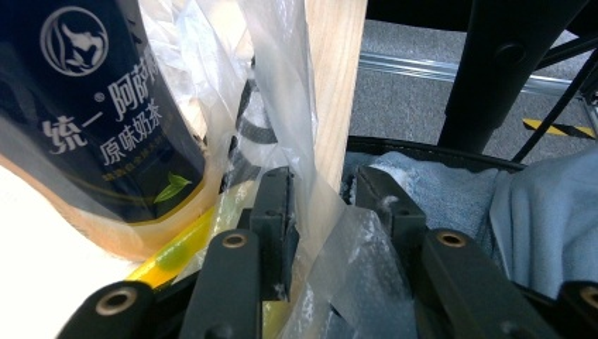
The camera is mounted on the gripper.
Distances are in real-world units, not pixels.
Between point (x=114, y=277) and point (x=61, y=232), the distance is 36mm.
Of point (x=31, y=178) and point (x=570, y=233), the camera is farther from point (x=570, y=233).
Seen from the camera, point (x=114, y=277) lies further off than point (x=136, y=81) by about 54mm.
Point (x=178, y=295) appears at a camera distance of 66mm.
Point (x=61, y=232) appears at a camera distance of 138mm.
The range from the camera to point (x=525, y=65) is 286mm.
